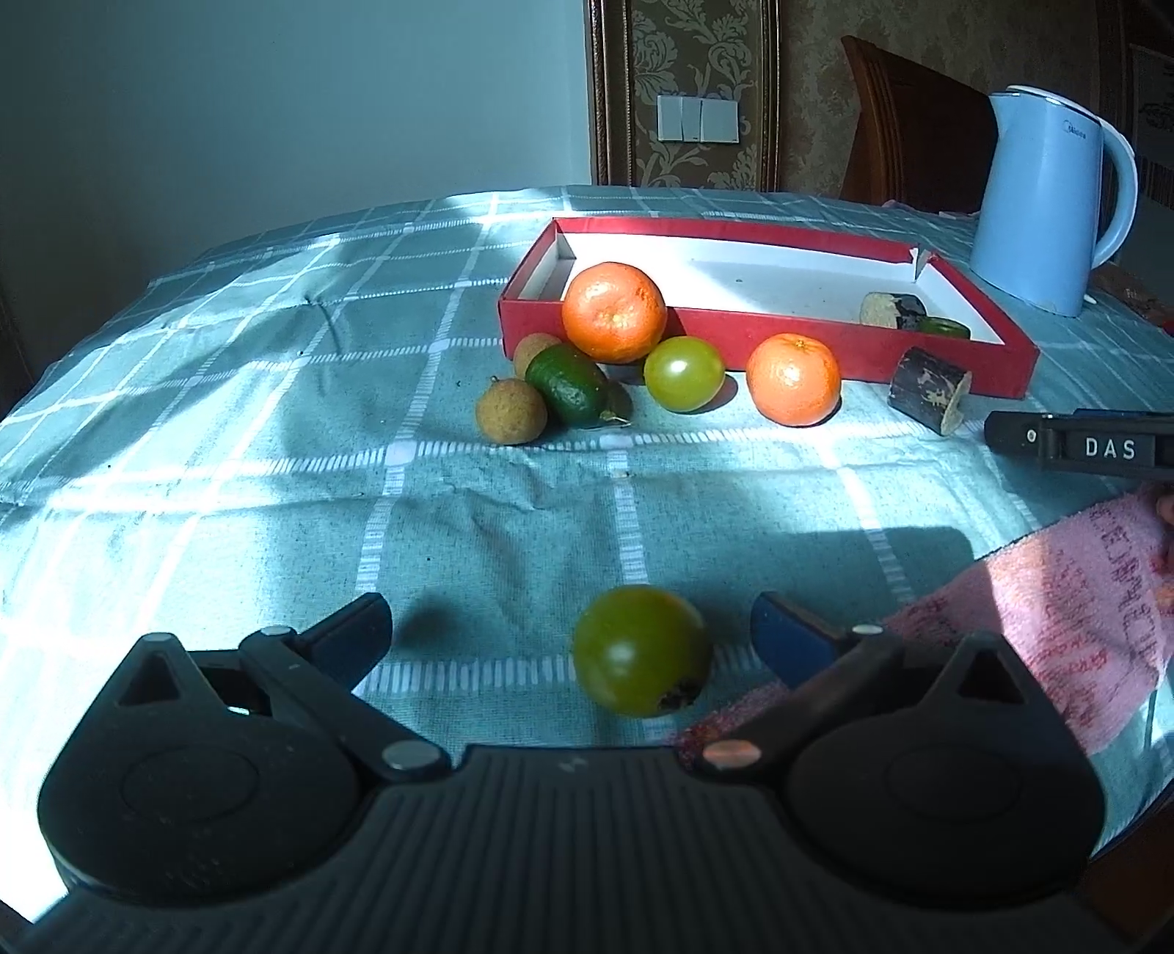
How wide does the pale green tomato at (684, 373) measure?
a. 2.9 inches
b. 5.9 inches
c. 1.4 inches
c.

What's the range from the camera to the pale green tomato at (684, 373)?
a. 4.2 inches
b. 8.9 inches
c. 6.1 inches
b.

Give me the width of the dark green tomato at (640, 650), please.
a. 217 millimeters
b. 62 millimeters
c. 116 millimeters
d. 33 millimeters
d.

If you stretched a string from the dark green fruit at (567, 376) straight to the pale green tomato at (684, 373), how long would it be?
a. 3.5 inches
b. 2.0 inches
b.

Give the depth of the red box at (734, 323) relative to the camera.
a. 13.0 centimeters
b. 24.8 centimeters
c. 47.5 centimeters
b.

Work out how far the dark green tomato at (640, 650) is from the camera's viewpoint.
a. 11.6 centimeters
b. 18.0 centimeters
a.

